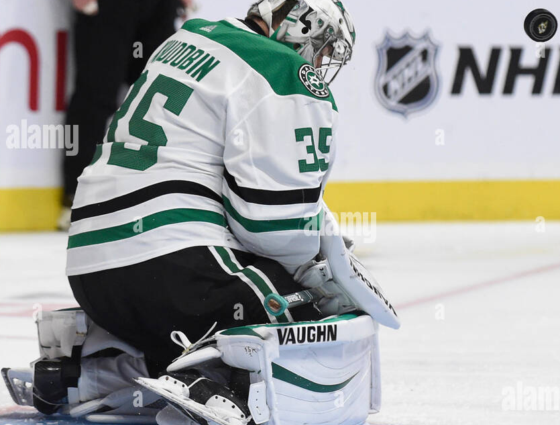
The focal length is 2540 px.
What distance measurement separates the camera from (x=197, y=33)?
518 cm

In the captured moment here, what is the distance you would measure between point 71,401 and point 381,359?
1.47 meters

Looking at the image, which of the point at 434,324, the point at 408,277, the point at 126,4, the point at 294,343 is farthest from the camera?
the point at 126,4

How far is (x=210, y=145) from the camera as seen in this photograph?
4.99 m

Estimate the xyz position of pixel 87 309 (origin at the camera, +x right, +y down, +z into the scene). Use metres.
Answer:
(-0.40, 0.20, 5.22)

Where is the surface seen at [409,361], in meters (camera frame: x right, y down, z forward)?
(0.34, 0.39, 6.63)

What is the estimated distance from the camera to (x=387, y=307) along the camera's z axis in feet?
17.0

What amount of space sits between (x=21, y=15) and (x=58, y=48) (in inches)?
9.6

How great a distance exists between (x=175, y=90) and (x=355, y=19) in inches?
313

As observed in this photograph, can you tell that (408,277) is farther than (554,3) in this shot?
No

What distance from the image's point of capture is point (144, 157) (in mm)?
5034

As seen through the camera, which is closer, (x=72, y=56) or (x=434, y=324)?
(x=434, y=324)

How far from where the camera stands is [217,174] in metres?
5.04

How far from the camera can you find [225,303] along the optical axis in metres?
4.91

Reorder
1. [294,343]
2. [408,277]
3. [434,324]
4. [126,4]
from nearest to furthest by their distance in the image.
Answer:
[294,343], [434,324], [408,277], [126,4]

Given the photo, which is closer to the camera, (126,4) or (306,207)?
(306,207)

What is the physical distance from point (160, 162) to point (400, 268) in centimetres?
500

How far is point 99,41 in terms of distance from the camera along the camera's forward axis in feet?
39.3

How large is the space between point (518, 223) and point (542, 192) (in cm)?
28

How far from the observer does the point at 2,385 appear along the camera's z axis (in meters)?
6.03

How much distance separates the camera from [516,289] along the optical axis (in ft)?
29.8

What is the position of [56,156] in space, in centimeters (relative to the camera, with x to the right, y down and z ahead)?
(-109, -27, 1240)

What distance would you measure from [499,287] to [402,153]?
12.8 feet
